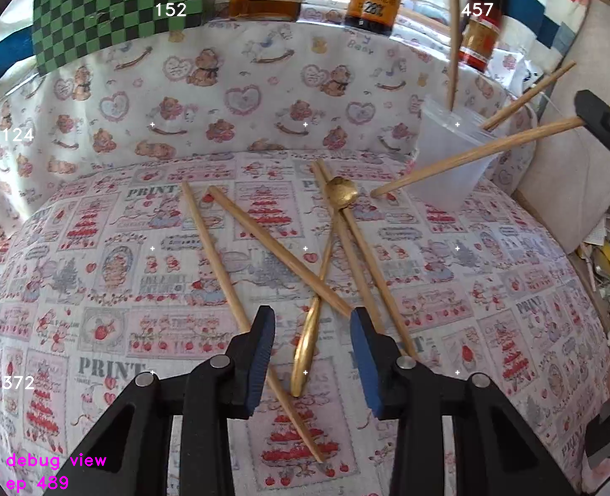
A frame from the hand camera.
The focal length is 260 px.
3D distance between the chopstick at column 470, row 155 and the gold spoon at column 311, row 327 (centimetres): 15.7
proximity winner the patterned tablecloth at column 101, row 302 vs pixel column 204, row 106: patterned tablecloth at column 101, row 302
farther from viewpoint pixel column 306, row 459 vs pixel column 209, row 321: pixel column 209, row 321
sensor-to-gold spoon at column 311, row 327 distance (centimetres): 15.0
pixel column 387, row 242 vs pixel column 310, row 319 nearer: pixel column 310, row 319
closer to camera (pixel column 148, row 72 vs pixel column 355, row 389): pixel column 355, row 389
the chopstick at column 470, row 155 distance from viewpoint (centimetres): 14.2
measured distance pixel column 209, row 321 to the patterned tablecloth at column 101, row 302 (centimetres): 8.5
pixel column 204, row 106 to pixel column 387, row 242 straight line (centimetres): 21.2
